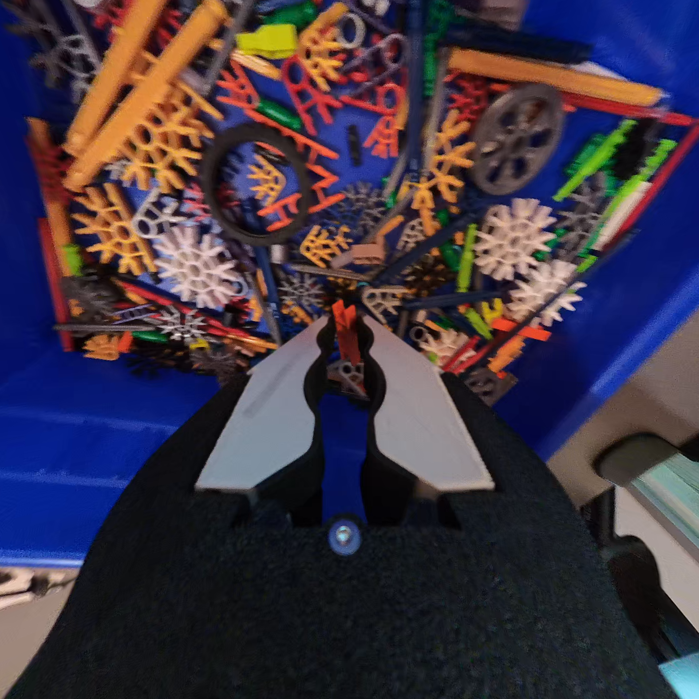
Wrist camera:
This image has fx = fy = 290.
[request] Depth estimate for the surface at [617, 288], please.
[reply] 14.6cm.
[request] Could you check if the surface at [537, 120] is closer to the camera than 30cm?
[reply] Yep.
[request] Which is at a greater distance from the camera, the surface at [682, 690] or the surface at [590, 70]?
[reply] The surface at [682, 690].
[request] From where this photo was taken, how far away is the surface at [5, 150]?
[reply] 10.5cm.
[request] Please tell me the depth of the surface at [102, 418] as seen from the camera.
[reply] 13.0cm.
